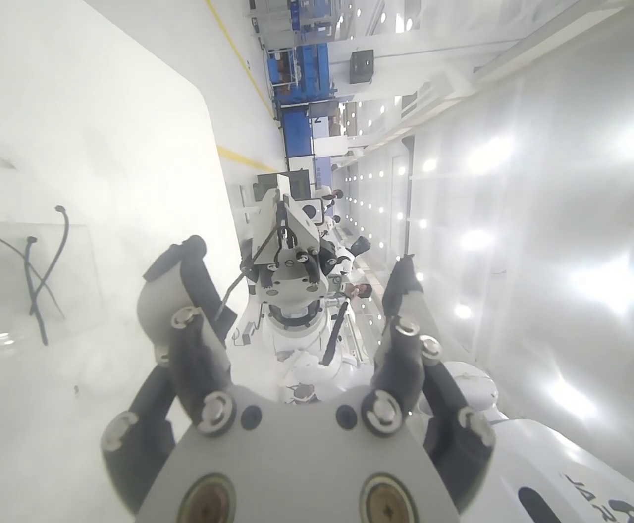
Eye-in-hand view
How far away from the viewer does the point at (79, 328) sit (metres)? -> 0.223 m
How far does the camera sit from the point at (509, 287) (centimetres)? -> 355.9 cm
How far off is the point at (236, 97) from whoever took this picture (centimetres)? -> 290.6 cm
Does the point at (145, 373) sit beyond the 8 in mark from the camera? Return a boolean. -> true
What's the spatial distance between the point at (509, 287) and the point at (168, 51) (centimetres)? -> 509.6 cm
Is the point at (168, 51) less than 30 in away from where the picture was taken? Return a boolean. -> false
